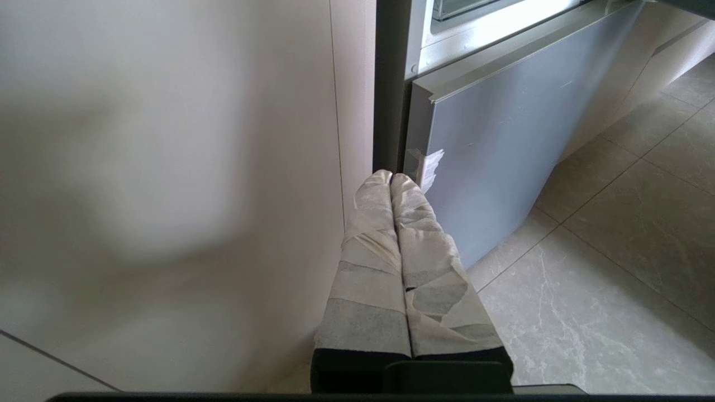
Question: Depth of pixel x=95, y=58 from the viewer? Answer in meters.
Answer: About 0.299 m from the camera.

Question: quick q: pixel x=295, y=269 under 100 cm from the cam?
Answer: Yes.

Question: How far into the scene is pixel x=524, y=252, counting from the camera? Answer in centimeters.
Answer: Around 127.9 cm.

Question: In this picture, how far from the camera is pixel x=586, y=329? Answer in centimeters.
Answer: Estimated at 111.3 cm.

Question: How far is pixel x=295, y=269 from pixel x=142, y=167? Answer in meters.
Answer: Somewhere around 0.375 m.

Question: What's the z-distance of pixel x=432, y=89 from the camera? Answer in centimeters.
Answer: It's 51.5 cm away.

